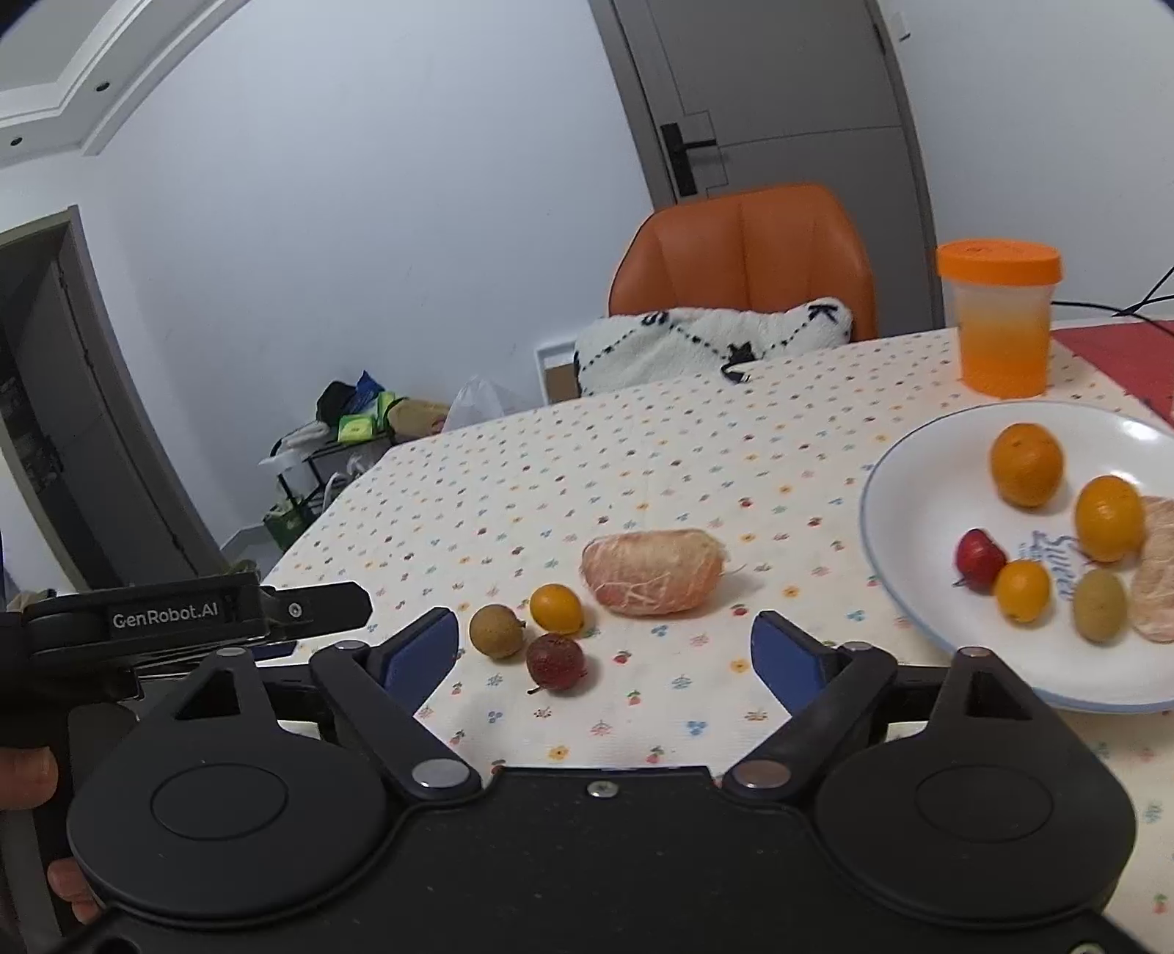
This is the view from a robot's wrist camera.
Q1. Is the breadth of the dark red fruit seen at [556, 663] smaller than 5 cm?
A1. yep

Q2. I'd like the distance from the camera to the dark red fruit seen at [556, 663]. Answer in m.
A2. 0.218

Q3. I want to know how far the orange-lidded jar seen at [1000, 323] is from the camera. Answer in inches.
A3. 11.6

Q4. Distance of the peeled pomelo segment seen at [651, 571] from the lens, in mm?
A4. 244

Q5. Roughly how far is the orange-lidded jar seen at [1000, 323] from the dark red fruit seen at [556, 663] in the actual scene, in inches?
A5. 14.0

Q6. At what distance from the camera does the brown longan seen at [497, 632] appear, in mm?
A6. 245

